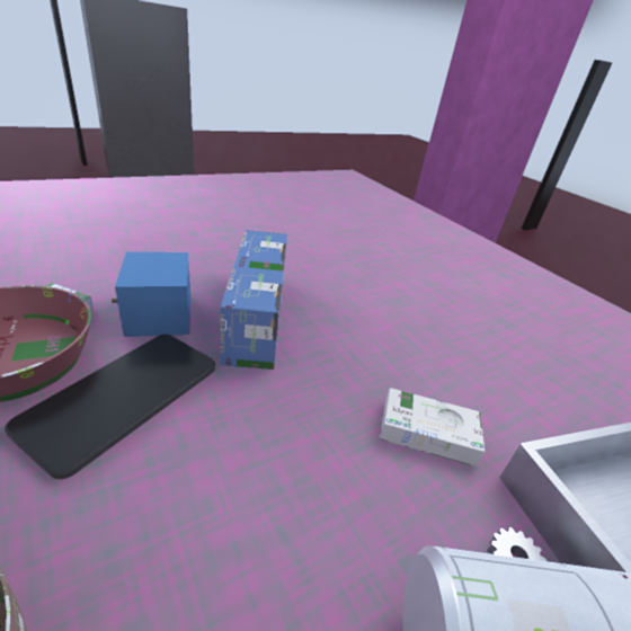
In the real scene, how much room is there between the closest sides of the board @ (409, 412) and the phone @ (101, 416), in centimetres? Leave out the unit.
15

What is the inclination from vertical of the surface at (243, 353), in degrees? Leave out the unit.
0

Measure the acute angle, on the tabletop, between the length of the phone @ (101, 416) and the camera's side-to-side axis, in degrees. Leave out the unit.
58

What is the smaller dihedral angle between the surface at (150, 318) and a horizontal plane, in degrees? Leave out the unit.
90

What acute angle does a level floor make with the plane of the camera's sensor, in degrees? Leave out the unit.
56

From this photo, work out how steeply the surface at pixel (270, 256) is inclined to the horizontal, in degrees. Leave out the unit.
0

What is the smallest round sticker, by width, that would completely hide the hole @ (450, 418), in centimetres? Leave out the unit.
2

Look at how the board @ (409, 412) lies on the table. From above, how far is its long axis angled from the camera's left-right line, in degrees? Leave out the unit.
14

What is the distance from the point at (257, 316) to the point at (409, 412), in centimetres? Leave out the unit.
15

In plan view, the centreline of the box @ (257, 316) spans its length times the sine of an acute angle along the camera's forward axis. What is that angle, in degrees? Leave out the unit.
89

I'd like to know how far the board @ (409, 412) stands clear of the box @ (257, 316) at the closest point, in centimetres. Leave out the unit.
10

